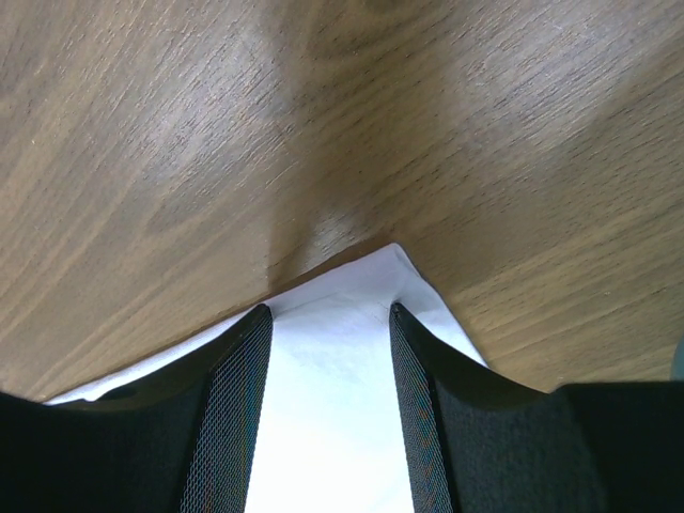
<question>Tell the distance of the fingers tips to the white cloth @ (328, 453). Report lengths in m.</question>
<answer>0.111 m</answer>
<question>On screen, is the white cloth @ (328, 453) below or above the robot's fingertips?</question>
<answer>below</answer>
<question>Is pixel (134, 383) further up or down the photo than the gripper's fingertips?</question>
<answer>down</answer>
